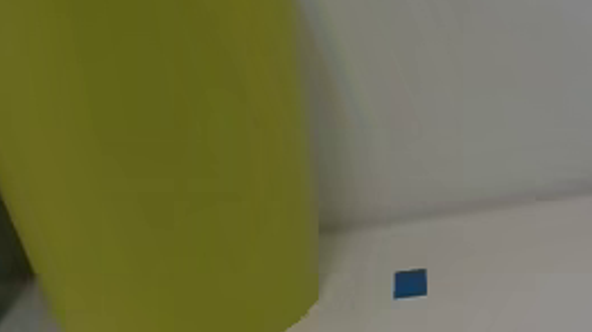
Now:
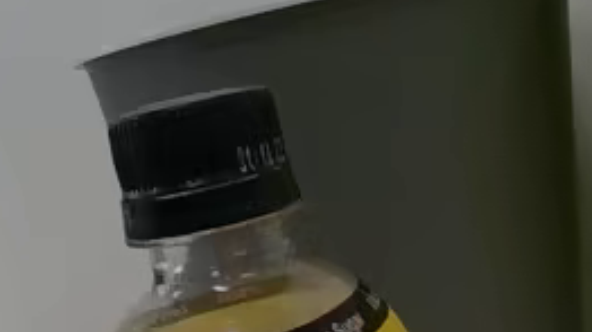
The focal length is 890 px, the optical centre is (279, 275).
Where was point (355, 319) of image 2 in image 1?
out of view
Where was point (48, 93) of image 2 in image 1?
out of view
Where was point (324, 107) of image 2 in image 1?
out of view
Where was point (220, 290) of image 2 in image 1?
out of view
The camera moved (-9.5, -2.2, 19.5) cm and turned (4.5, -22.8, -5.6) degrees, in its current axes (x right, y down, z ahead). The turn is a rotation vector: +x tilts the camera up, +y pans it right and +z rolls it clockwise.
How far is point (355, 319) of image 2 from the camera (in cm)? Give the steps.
Same point in image 1: out of view, so can't triangulate
Depth by eye: about 14.9 cm
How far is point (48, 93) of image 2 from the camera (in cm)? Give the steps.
Same point in image 1: out of view, so can't triangulate
Depth by eye: about 57.9 cm
